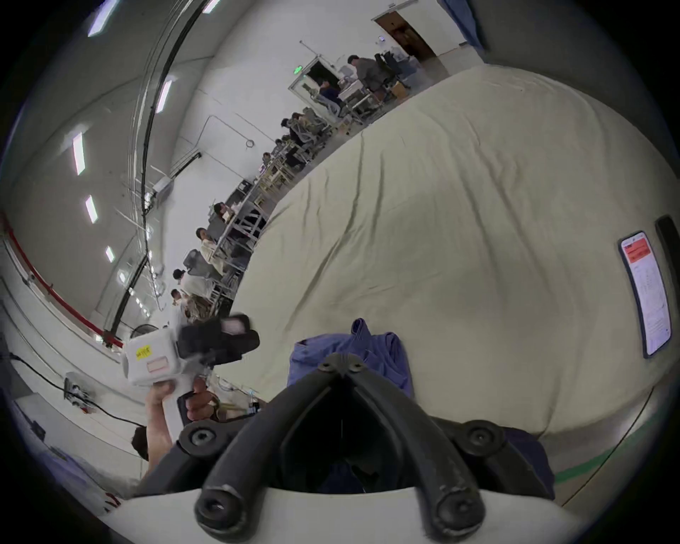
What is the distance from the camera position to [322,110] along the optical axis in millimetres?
5167

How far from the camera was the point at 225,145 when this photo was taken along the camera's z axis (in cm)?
639.2

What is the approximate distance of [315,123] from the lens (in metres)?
4.448

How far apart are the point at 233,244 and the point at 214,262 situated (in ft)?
1.353

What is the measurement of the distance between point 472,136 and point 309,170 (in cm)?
435.4

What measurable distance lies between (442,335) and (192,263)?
351.6 centimetres

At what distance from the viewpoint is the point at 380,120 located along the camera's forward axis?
3.184ft

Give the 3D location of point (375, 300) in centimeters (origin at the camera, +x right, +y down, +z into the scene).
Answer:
(6.9, 5.6, 38.8)

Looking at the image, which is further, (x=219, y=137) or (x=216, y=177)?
(x=216, y=177)

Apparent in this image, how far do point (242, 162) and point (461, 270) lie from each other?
9383mm

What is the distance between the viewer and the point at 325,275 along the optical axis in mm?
555

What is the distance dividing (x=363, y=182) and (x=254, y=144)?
8.245 meters

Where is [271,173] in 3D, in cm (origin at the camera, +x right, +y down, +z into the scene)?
(-197.5, -286.3, 518.6)

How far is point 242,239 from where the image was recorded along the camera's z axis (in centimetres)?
287.8

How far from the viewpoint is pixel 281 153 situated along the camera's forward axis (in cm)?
458.7

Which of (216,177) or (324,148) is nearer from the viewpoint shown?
(324,148)

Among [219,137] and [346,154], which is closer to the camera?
[346,154]

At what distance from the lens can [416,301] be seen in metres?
0.320

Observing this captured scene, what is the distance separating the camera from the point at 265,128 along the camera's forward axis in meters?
5.917

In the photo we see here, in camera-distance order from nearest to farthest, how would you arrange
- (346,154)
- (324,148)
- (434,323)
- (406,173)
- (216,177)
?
(434,323), (406,173), (346,154), (324,148), (216,177)

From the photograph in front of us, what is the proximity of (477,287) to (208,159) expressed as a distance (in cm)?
1037.7

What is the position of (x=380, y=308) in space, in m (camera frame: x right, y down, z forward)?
(0.076, 0.068, 0.368)

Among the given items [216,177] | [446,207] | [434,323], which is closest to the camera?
[434,323]
